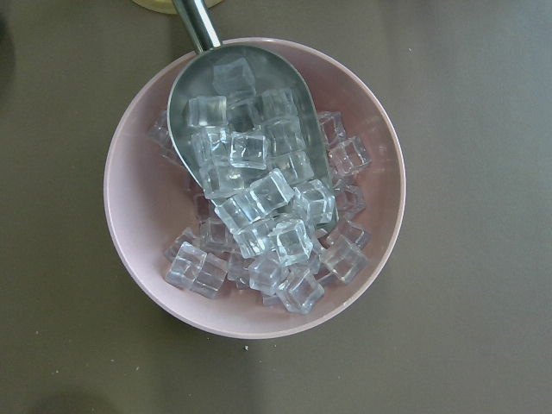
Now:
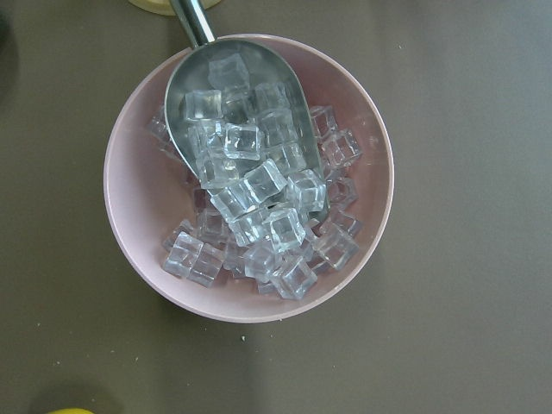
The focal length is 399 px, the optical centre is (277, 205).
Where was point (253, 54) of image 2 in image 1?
[259, 59]
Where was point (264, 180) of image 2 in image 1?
[270, 191]
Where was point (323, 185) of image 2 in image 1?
[331, 197]
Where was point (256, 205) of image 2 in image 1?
[262, 216]
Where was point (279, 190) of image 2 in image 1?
[286, 201]
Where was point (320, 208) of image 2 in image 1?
[328, 219]
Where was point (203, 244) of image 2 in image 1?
[207, 254]
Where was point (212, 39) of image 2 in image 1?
[217, 43]
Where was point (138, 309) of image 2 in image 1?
[139, 317]
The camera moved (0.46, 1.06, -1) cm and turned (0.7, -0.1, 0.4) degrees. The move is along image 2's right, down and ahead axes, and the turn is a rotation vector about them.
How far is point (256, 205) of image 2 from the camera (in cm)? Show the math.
In image 1: (262, 216)
Lens distortion: small
Without the rotation = (262, 216) rotated by (-0.7, 0.1, -0.4) degrees = (263, 221)
Disparity in y = 221 - 205 = 16 px
Pixels from centre = 221 - 205 = 16 px
Depth = (focal length * move down - pixels from centre * move ahead) / disparity = (399 * 1.06 - 16 * (-1)) / 16 = (422.94 - (-16)) / 16 = 438.94 / 16 = 27.4 cm
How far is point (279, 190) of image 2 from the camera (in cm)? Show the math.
In image 1: (286, 201)
Lens distortion: small
Without the rotation = (286, 201) rotated by (-0.7, 0.1, -0.4) degrees = (287, 206)
Disparity in y = 206 - 190 = 16 px
Pixels from centre = 206 - 205 = 1 px
Depth = (focal length * move down - pixels from centre * move ahead) / disparity = (399 * 1.06 - 1 * (-1)) / 16 = (422.94 - (-1)) / 16 = 423.94 / 16 = 26.5 cm
